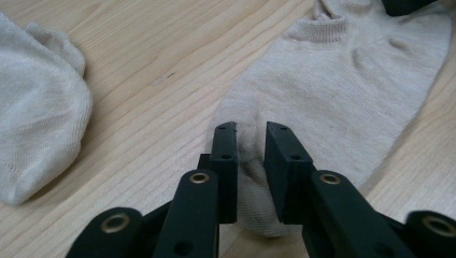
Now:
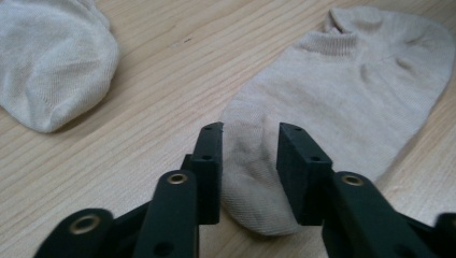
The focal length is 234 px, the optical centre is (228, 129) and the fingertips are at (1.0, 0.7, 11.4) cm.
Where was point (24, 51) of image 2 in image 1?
out of view
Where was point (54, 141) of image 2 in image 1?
[23, 212]
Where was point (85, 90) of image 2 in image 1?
[57, 148]
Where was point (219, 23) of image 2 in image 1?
[207, 50]
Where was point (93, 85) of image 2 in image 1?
[64, 141]
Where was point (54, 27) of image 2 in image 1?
[17, 78]
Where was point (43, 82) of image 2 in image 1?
[7, 146]
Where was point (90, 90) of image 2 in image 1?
[62, 148]
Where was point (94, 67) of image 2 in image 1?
[64, 120]
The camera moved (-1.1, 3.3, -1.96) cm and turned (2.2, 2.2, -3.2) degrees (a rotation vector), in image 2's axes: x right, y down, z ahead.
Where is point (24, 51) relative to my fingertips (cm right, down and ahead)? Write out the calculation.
In image 1: out of view, so can't triangulate
Depth ≈ 13.9 cm
Right of the camera = (x - centre x) * depth / focal length = (24 - 228) * 13.9 / 234 = -12.1 cm
Down from the camera = (y - centre y) * depth / focal length = (51 - 129) * 13.9 / 234 = -4.6 cm
Offset = (right, down, depth) - fingertips = (-12.1, -4.6, 13.9) - (1.0, 0.7, 11.4) = (-13.1, -5.3, 2.5) cm
Would the fingertips close on that exact spot? no
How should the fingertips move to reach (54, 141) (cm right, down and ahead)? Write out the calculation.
In image 1: (23, 212)
Lens distortion: small
Without the rotation = (23, 212) rotated by (-2.2, -2.2, 3.2) degrees = (-1, 213)
Parallax in y = 213 - 141 = 72 px
Pixels from centre = 213 - 129 = 84 px
Depth = (focal length * move down - pixels from centre * move ahead) / parallax = (234 * 3.3 - 84 * (-1.96)) / 72 = (772.2 - (-164.64)) / 72 = 936.84 / 72 = 13.0 cm
Right of the camera = (x - centre x) * depth / focal length = (54 - 228) * 13.0 / 234 = -9.7 cm
Down from the camera = (y - centre y) * depth / focal length = (141 - 129) * 13.0 / 234 = 0.7 cm
Offset = (right, down, depth) - fingertips = (-9.7, 0.7, 13.0) - (1.0, 0.7, 11.4) = (-10.7, 0.0, 1.6) cm
Would the fingertips close on that exact spot? no
